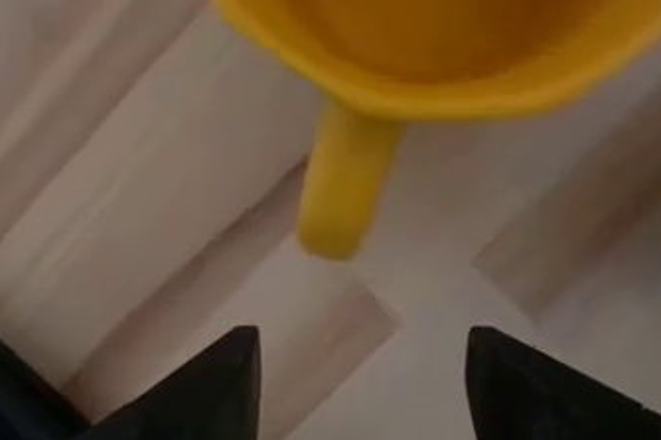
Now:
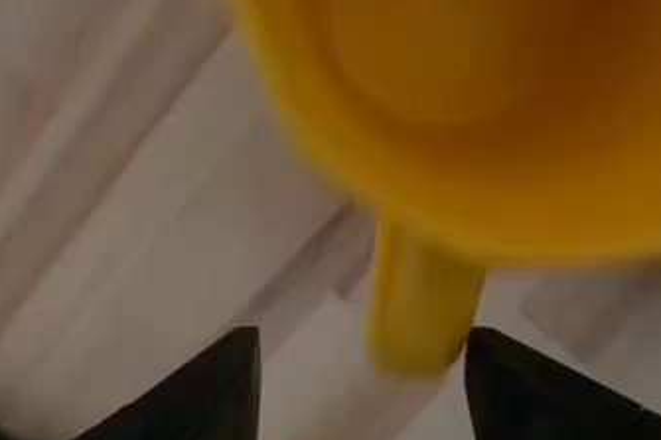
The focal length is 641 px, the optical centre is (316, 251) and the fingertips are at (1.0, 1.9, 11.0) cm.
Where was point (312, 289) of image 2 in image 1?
[280, 225]
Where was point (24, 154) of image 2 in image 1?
[37, 80]
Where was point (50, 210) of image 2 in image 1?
[54, 130]
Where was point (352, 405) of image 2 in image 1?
[314, 336]
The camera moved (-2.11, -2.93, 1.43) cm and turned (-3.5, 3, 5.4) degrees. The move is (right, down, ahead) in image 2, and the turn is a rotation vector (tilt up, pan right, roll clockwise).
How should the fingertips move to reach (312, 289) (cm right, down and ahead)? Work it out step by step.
In image 1: (280, 225)
Lens distortion: small
Corrected for the turn = (280, 225) rotated by (3.5, -3, -5.4) degrees = (242, 191)
Shift in y = 191 − 289 = -98 px
Pixels from centre = 191 − 251 = -60 px
Depth = (focal length × move down − pixels from centre × move ahead) / shift = (641 × (-2.93) − (-60) × 1.43) / (-98) = (-1878.13 − (-85.8)) / (-98) = -1792.33 / (-98) = 18.3 cm
Right of the camera = (x − centre x) × depth / focal length = (312 − 316) × 18.3 / 641 = -0.1 cm
Down from the camera = (y − centre y) × depth / focal length = (289 − 251) × 18.3 / 641 = 1.1 cm
From the fingertips = (right, down, depth) − fingertips = (-0.1, 1.1, 18.3) − (1.0, 1.9, 11.0) = (-1.1, -0.8, 7.3) cm
Between the fingers? no
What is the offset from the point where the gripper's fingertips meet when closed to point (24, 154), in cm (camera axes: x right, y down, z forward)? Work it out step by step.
In image 1: (37, 80)
Lens distortion: small
Corrected for the turn = (37, 80) rotated by (3.5, -3, -5.4) degrees = (-27, 62)
Shift in y = 62 − 154 = -92 px
Pixels from centre = 62 − 251 = -189 px
Depth = (focal length × move down − pixels from centre × move ahead) / shift = (641 × (-2.93) − (-189) × 1.43) / (-92) = (-1878.13 − (-270.27)) / (-92) = -1607.86 / (-92) = 17.5 cm
Right of the camera = (x − centre x) × depth / focal length = (24 − 316) × 17.5 / 641 = -8.0 cm
Down from the camera = (y − centre y) × depth / focal length = (154 − 251) × 17.5 / 641 = -2.6 cm
From the fingertips = (right, down, depth) − fingertips = (-8.0, -2.6, 17.5) − (1.0, 1.9, 11.0) = (-9.0, -4.5, 6.5) cm
Between the fingers? no
